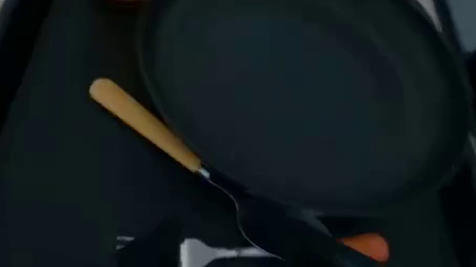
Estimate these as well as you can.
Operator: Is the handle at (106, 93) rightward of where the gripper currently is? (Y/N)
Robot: N.
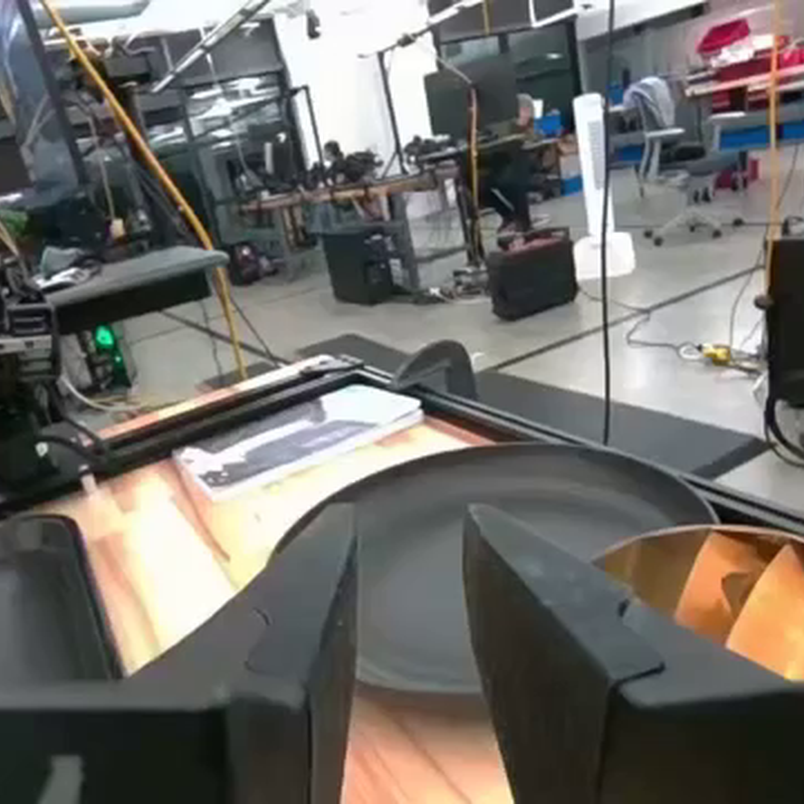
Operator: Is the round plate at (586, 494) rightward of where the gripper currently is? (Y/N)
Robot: Y.
